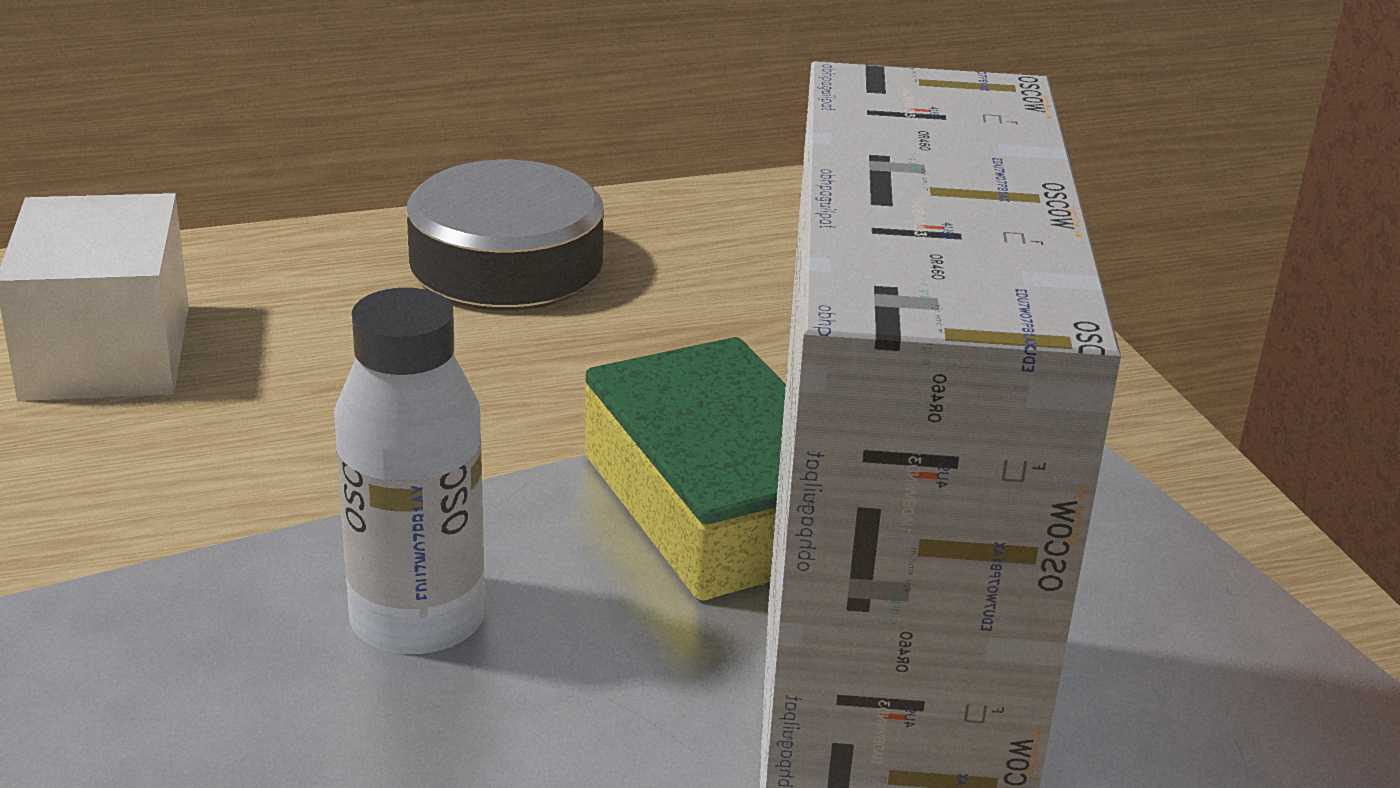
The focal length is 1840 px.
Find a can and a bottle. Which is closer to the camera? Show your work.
Can: at (505, 234), depth ~ 76.6 cm
Bottle: at (410, 477), depth ~ 55.2 cm
Comparison: 55.2 < 76.6
Closer to the camera: bottle
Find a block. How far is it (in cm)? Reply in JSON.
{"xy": [94, 297], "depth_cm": 68.8}
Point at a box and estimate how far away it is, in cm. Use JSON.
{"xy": [932, 434], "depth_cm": 39.3}
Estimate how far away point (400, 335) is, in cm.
53.5
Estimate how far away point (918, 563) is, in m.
0.411
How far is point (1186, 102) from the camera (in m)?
3.286
